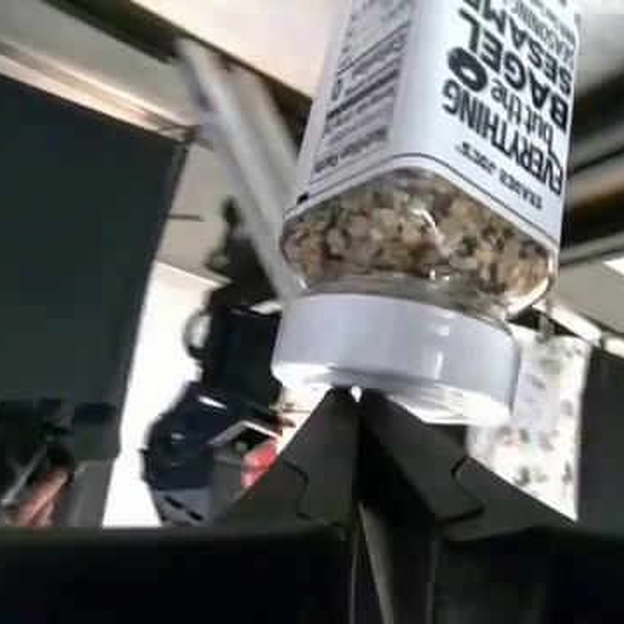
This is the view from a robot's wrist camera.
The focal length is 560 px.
**Question:** With pixel rows counted downward from the top edge, which has the larger row number, the round tan-topped spice or the white lid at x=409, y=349?
**Answer:** the white lid

**Question:** Calling sorted(objects, key=lambda o: o.y) on pixel coordinates with y pointing down, which is last, the round tan-topped spice or the white lid?
**Answer:** the white lid

**Question:** Assuming x increases rightward, does the white lid have a smaller x-coordinate than the image's centre pixel?
**Answer:** no

